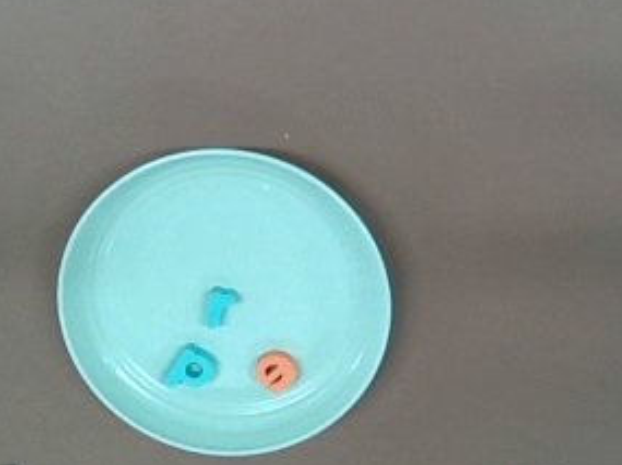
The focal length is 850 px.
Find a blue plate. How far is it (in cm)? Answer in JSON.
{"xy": [225, 236], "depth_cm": 50.4}
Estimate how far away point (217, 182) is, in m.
0.494
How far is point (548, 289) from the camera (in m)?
0.512
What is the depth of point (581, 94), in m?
0.479
